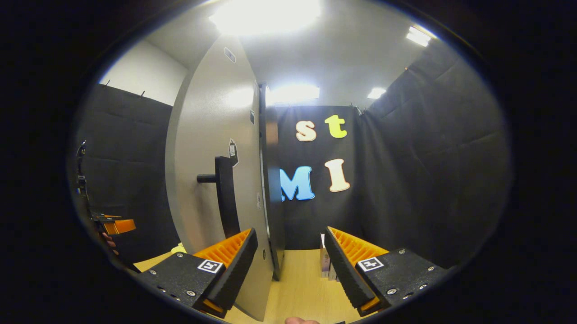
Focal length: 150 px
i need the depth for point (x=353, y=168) Estimated at 106.3 cm.
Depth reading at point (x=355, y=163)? It's about 107.7 cm away.
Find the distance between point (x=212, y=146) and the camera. Depth: 17.5 cm.
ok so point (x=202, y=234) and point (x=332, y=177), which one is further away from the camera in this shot I think point (x=332, y=177).
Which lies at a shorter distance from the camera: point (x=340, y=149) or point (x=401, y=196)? It looks like point (x=401, y=196) is nearer.
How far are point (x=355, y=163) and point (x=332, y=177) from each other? About 24.4 cm, straight-line.
